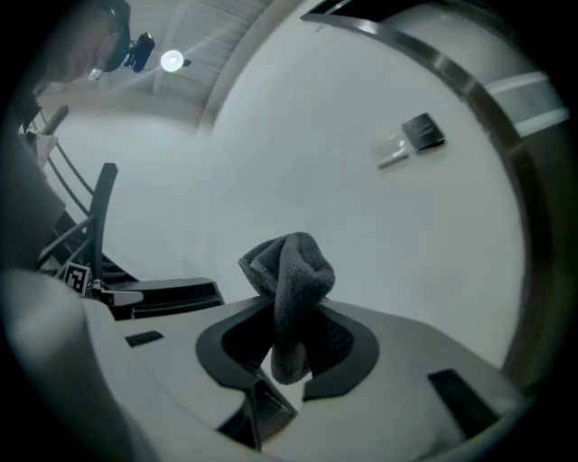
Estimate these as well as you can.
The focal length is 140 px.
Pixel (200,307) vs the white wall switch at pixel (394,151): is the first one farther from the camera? yep
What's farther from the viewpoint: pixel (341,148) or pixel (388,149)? pixel (341,148)
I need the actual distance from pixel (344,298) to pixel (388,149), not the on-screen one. around 40.4 cm
